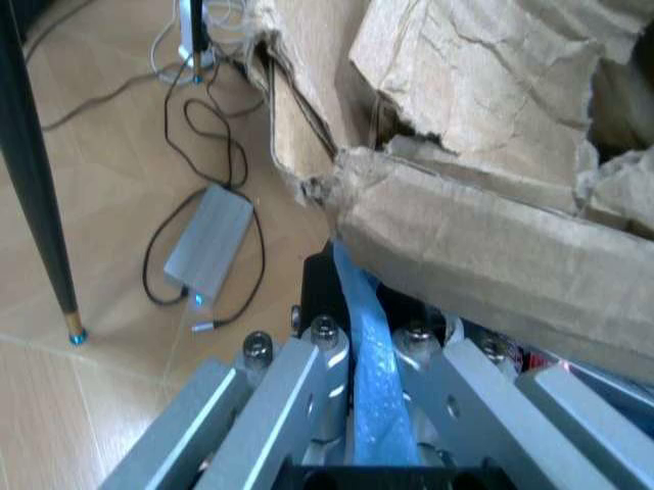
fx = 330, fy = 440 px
The camera sees the grey power adapter at (x=207, y=246) at a depth of 0.875 m.
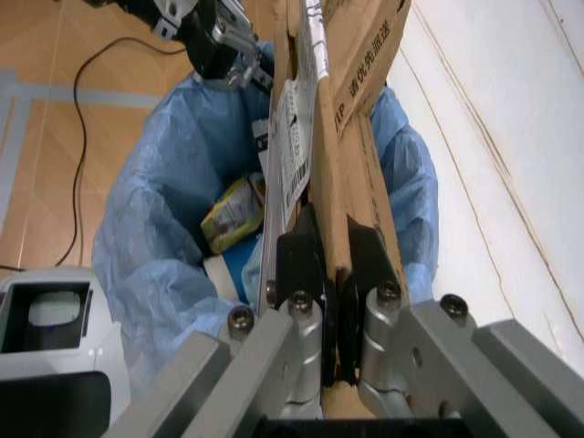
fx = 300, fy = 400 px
The camera sees point (x=449, y=30) at a depth of 0.505 m.
